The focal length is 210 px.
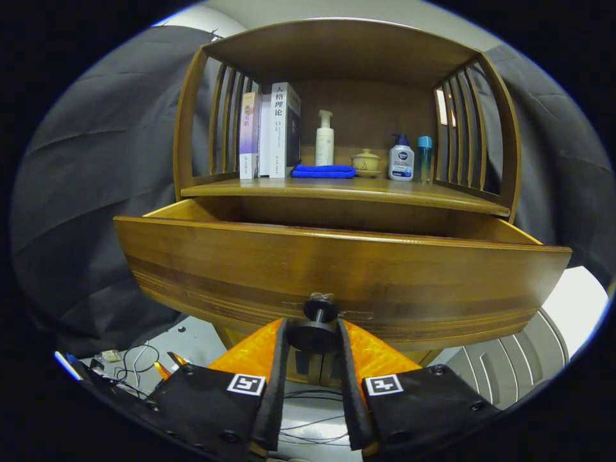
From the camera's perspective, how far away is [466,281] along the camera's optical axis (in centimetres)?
12.2

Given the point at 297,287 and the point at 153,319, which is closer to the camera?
the point at 297,287

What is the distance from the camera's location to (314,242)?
135 mm

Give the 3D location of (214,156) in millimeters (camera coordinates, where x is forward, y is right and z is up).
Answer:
(386, -196, 179)

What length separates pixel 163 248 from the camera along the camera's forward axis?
17.3 centimetres

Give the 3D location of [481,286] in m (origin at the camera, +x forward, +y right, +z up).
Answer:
(0.121, 0.140, -0.050)

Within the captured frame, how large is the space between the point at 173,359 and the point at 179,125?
2.730 feet

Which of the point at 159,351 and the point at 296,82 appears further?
the point at 159,351

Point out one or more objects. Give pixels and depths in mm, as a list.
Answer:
- folded blue cloth [323,171]: 432 mm
- countertop [344,187]: 276 mm
- white pump bottle [323,138]: 462 mm
- small lidded pot [366,162]: 472 mm
- slim blue-capped bottle [425,159]: 439 mm
- dark round knob [319,328]: 115 mm

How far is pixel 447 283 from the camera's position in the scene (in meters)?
0.126

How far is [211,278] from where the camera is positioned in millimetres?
169

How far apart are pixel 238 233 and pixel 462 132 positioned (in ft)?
1.754

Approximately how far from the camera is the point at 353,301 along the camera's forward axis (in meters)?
0.146

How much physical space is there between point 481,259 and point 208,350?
3.313 ft

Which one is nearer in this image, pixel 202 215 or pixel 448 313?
pixel 448 313

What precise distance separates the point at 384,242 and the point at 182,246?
0.165 m

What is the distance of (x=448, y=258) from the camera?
0.120 m

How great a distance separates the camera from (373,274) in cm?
13.5
